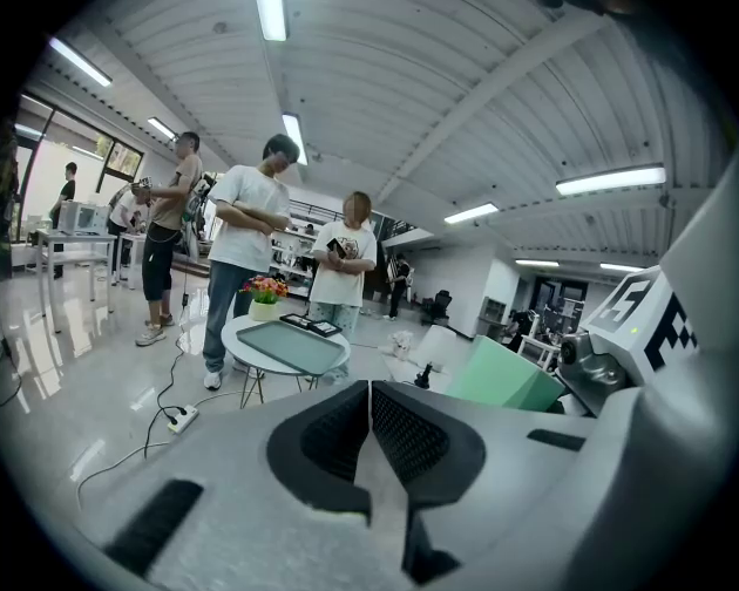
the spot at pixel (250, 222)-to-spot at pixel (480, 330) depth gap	3.370 metres
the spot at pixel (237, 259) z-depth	0.805 metres
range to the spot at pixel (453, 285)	4.951 metres
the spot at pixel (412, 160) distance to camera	2.159 metres
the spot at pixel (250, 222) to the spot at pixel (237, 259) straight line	0.212 metres
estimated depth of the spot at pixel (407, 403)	0.075 metres
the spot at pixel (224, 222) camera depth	0.769 metres
